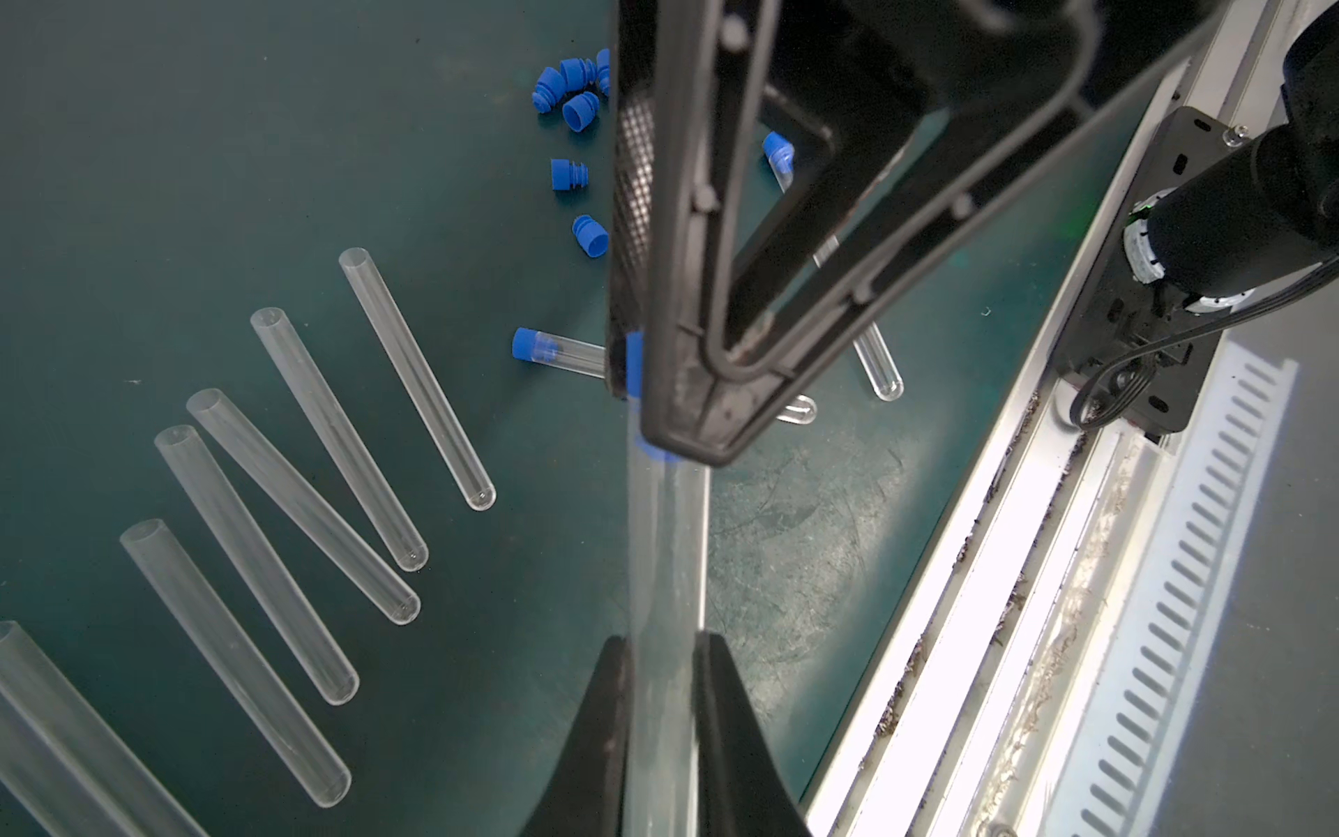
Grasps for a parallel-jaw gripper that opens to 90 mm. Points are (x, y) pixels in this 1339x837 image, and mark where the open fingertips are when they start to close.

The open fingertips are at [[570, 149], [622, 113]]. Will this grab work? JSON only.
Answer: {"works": false, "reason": "slips"}

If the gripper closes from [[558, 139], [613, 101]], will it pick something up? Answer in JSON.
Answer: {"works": true}

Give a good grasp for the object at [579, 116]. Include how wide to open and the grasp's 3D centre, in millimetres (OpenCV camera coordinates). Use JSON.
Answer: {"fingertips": [[546, 126], [617, 113]], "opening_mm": 43, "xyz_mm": [-49, -162, 280]}

